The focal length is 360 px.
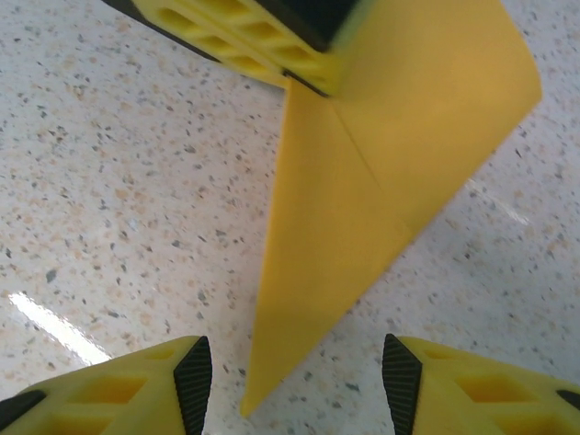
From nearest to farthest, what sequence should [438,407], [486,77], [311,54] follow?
[438,407] → [311,54] → [486,77]

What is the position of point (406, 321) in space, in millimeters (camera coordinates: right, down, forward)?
(47, 42, 145)

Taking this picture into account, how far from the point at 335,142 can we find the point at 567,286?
119 mm

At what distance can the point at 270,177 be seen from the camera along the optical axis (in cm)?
15.2

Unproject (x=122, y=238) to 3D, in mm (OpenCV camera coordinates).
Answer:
(-67, 8, 143)

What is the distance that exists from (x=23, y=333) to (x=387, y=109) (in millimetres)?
165

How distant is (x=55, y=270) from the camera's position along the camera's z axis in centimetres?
13.9

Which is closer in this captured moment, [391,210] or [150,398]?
[150,398]

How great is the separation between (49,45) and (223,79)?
0.08 m

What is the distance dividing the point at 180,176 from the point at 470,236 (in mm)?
125

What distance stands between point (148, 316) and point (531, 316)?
157 mm

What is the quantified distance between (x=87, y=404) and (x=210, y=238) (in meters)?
0.09

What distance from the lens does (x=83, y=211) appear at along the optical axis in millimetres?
144

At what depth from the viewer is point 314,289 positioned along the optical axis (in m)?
0.14

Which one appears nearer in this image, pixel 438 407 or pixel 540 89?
pixel 438 407

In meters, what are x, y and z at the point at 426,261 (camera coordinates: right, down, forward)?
(0.057, 0.018, 0.150)

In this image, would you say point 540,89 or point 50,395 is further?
point 540,89

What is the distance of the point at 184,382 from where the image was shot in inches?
2.91

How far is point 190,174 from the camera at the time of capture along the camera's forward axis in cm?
15.0

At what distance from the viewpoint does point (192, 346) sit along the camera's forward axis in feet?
0.27

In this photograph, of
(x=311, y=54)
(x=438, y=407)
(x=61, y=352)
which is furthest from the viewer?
(x=61, y=352)

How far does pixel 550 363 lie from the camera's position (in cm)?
14.6

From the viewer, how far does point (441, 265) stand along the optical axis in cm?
15.0
